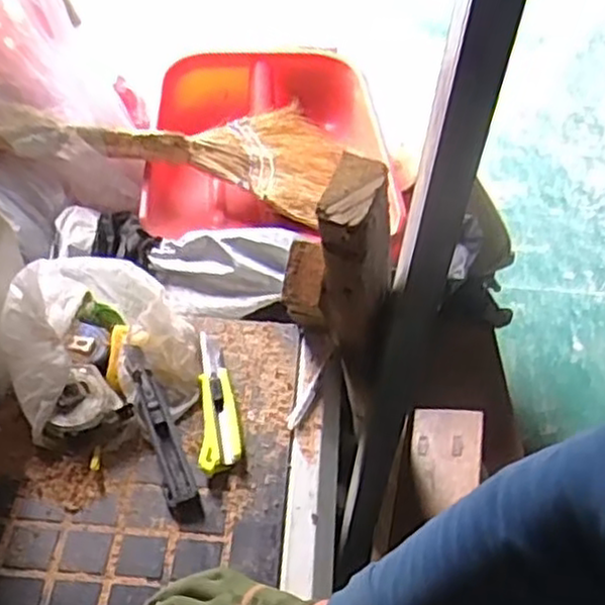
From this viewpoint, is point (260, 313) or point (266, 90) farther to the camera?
point (266, 90)

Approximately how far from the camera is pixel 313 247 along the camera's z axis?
2.519ft

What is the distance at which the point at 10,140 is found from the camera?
4.187 ft

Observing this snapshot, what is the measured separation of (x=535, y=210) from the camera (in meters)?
2.649

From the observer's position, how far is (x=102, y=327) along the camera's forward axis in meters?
0.820

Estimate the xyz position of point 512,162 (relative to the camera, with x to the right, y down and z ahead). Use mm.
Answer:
(770, -487, 2840)

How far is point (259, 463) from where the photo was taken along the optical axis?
72.6cm

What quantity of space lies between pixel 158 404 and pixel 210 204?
0.823 meters

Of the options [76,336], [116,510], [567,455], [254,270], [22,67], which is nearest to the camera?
[567,455]

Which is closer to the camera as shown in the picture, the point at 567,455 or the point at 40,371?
the point at 567,455

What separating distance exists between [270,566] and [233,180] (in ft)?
2.909

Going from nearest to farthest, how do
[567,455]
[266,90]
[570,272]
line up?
[567,455]
[266,90]
[570,272]

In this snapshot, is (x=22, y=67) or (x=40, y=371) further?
(x=22, y=67)

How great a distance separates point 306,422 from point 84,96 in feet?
2.883

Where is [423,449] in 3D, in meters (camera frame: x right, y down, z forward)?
(0.191, 0.234, 1.131)

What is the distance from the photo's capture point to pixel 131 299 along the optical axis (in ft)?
2.547

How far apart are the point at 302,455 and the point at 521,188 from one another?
7.373 feet

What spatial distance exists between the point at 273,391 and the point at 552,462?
1.408 ft

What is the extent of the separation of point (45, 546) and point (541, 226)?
2231 mm

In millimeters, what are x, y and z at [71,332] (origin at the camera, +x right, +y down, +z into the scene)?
(-249, 37, 804)

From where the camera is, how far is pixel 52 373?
72.0 cm

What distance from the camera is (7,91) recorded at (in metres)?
1.367

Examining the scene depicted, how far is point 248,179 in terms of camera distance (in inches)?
55.74
